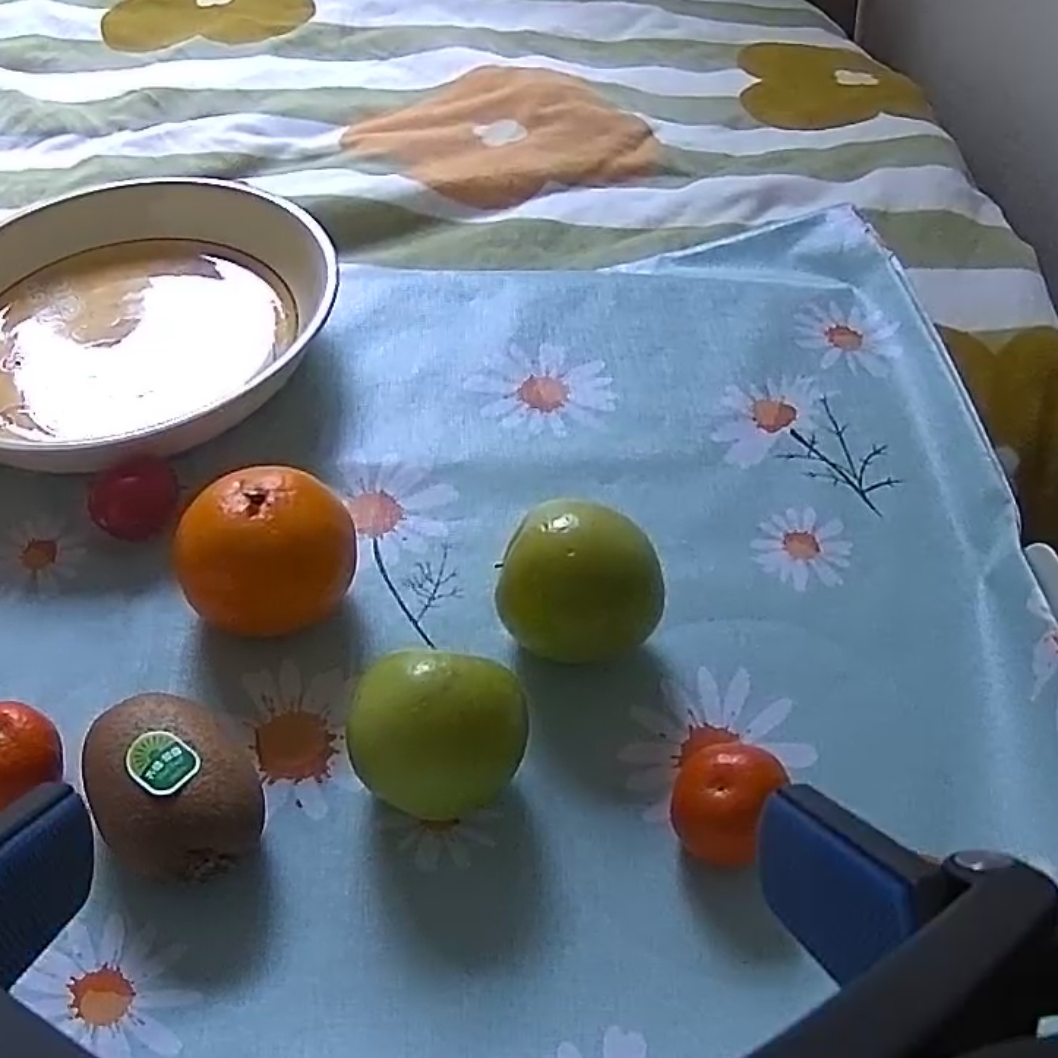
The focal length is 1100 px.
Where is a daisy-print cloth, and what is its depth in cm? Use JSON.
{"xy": [764, 394], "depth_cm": 45.7}
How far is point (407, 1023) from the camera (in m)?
0.284
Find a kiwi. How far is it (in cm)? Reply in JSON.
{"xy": [195, 830], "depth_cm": 29.6}
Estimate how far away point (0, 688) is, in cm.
36.4
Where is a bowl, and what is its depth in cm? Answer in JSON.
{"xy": [97, 328], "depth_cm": 48.7}
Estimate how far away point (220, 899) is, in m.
0.312
